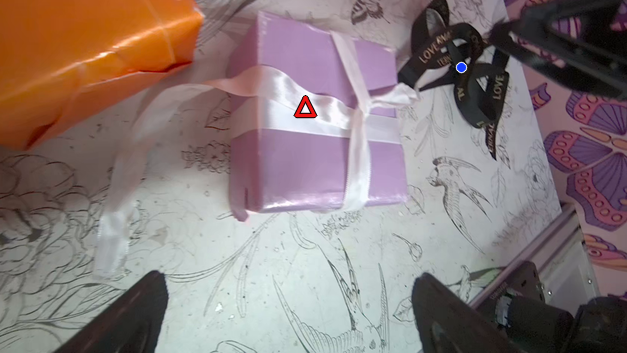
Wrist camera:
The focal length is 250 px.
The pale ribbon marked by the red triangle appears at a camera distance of 7.0 inches.
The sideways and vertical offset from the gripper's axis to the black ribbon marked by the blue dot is 10.5 inches to the right and 0.4 inches up.
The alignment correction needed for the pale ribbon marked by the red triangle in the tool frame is 0.4 inches to the right and 1.2 inches up.
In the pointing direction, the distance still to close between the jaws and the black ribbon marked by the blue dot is 13.4 inches.
